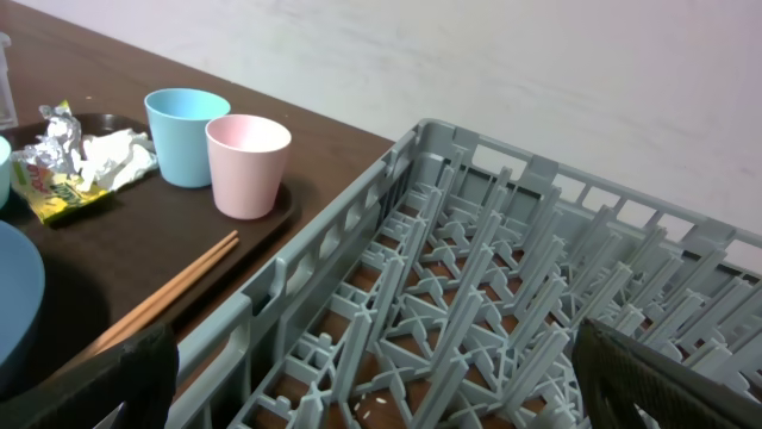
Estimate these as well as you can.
The fingertips would draw even with the brown tray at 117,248 after a forward move of 20.1 cm.
The fingertips would draw even with the cup at 173,126 after a forward move of 26.9 cm.
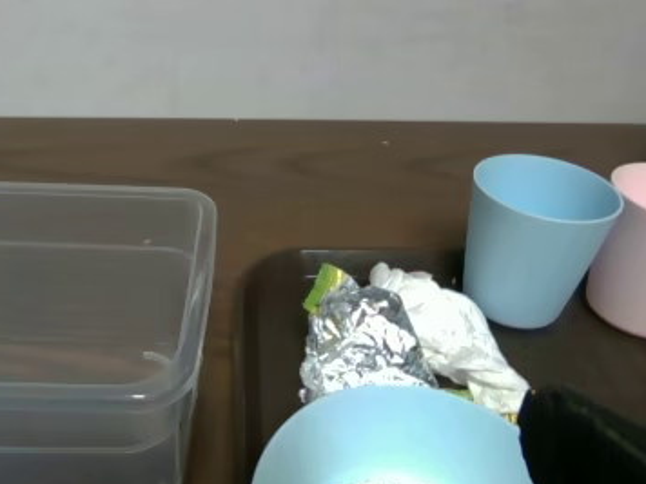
The fingertips would draw even with the bowl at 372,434 after a forward move of 11.0 cm.
The fingertips would draw even with the foil at 363,352 after a forward move of 16.2 cm.
